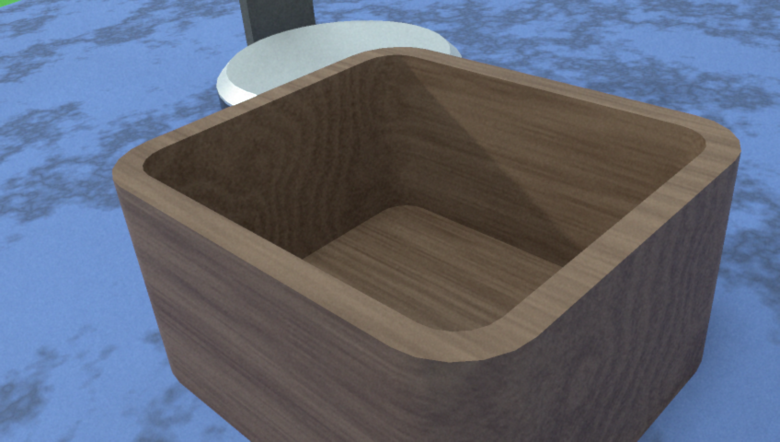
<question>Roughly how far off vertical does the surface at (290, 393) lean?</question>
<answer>0°</answer>
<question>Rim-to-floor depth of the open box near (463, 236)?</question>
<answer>4.7 centimetres</answer>
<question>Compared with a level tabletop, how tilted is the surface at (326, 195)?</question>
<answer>90°</answer>
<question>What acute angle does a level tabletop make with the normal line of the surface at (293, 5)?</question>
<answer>0°</answer>
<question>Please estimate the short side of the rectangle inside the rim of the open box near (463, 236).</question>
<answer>8.1 centimetres</answer>
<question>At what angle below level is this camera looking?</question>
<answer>32°</answer>
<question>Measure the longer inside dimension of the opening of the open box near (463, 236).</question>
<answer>9.2 centimetres</answer>
